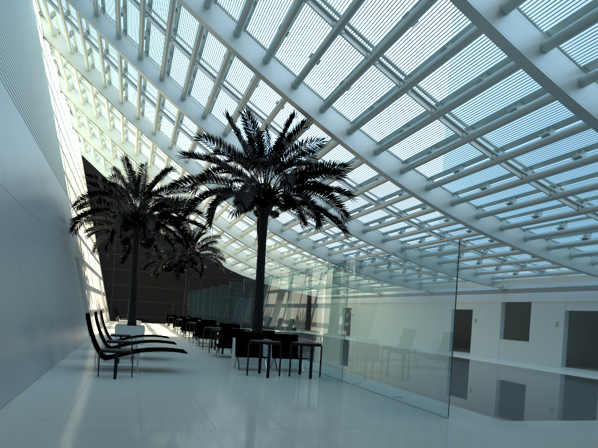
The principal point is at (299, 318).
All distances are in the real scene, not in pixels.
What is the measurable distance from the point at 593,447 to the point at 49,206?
46.6 ft

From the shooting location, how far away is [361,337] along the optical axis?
408 inches

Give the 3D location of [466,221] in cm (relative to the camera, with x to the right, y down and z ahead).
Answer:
(509, -294, 1545)

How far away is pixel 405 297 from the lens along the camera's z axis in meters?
8.82

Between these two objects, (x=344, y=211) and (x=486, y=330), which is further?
(x=486, y=330)

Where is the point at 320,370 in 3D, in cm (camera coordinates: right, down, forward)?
(48, 113, 1106)

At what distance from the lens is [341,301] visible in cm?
1114

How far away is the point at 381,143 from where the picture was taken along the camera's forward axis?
47.6 ft

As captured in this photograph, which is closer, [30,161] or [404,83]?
[404,83]

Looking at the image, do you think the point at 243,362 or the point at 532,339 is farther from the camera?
the point at 532,339

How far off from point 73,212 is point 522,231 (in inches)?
731

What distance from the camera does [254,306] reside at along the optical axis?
45.9ft

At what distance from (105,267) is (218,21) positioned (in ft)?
103

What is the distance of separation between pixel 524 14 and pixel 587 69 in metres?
1.54

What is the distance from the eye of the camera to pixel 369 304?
1013cm

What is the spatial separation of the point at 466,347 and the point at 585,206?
20.6 metres

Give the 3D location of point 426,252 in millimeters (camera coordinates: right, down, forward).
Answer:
(2068, -1072, 8288)

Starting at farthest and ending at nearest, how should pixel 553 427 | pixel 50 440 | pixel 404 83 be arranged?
pixel 404 83
pixel 553 427
pixel 50 440

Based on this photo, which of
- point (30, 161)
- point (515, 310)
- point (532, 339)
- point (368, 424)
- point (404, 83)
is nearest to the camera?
point (368, 424)

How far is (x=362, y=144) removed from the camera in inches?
563

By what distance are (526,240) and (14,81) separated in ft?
48.4

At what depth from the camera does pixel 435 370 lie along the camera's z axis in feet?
25.7

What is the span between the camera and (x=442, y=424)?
6975mm
